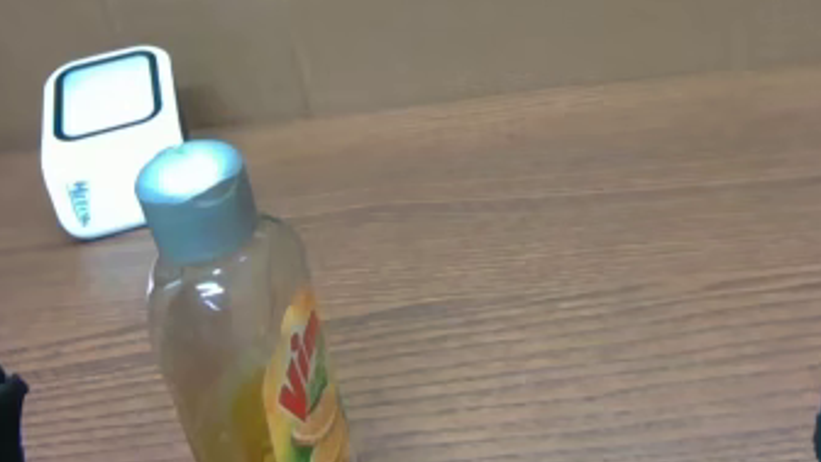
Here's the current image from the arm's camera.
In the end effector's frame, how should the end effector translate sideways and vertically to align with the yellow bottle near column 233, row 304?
left: 60mm, then down: 73mm

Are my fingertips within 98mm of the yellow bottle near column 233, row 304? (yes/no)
no

